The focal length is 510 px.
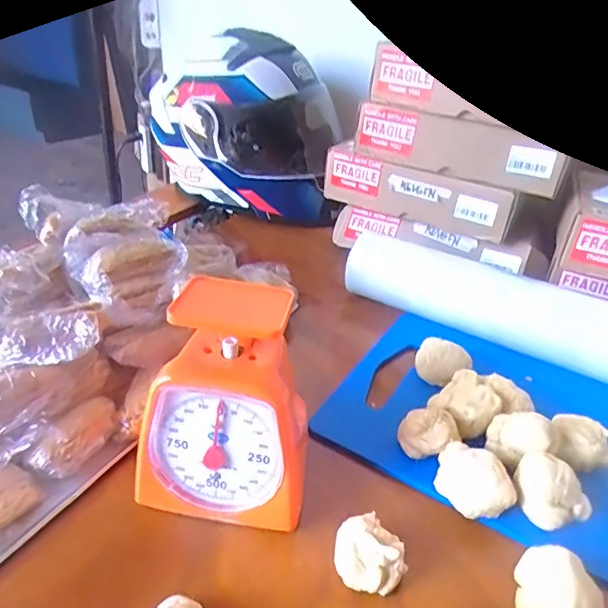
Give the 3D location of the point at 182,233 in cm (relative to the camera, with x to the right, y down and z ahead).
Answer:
(-23.8, -13.8, 99.4)

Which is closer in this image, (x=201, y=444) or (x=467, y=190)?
(x=201, y=444)

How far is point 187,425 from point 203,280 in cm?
10.3

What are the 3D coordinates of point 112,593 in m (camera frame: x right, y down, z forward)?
(-0.121, 0.183, 0.320)

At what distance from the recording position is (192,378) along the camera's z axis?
0.336m

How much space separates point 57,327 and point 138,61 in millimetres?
997

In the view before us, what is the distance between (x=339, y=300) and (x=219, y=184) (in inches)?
11.09

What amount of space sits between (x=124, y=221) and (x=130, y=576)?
0.304 metres

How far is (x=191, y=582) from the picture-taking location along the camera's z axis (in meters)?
0.333

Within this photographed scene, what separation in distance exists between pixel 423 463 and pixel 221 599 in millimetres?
188

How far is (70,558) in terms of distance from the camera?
13.28 inches

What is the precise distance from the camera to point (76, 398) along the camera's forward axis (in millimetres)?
412

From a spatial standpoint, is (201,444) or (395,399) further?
(395,399)

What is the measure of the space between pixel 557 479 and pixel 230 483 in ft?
0.788

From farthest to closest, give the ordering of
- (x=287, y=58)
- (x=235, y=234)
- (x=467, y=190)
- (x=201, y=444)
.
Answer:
1. (x=235, y=234)
2. (x=287, y=58)
3. (x=467, y=190)
4. (x=201, y=444)

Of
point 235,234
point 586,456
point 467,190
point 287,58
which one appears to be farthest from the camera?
point 235,234

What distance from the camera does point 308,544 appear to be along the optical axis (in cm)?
36.2

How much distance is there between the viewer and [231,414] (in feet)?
1.135

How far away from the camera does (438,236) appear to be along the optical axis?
2.327ft

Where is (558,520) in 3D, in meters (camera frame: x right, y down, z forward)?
(0.186, 0.158, 0.371)

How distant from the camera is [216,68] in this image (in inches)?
36.56

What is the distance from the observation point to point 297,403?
1.404 ft

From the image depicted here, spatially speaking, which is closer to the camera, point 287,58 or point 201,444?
point 201,444
